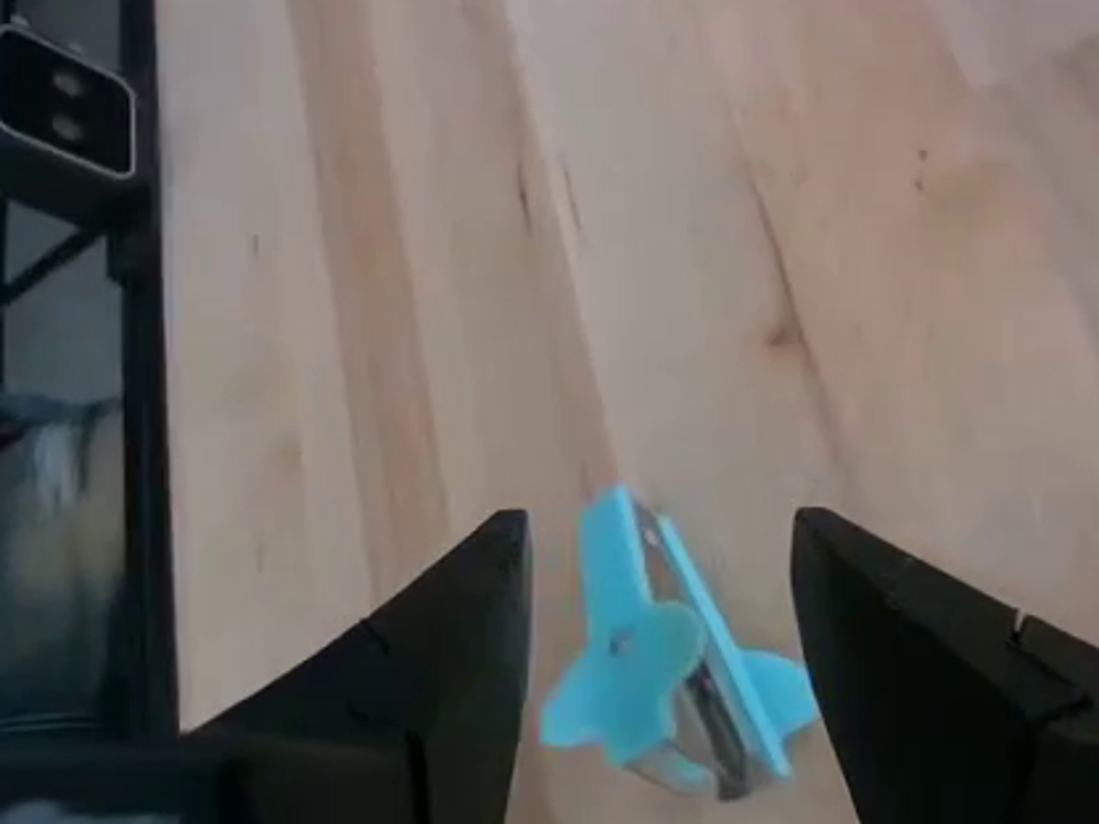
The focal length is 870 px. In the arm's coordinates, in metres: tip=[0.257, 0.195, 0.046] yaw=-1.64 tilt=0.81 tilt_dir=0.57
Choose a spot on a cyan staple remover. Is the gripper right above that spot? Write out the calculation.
Cyan staple remover: at (651, 653)
Going straight down, the gripper lands at: (825, 583)
Gap right in the image ≈ -0.010 m
Gap up in the image ≈ -0.012 m
Image right, in the arm's axes = (cos(yaw), sin(yaw)) = (cos(-1.64), sin(-1.64)) = (-0.069, -0.998)
Image up, in the arm's axes = (-sin(yaw), cos(yaw)) = (0.998, -0.069)
Move = gap right · image right + gap up · image up = -0.010 · (-0.069, -0.998) + (-0.012) · (0.998, -0.069) = (-0.011, 0.011) m
New position = tip + move = (0.257, 0.195) + (-0.011, 0.011) = (0.246, 0.206) m
Length of the move = √((-0.011)² + 0.011²) = 0.016 m
Lined up (within 0.02 m)? 0.016 < 0.02, so yes
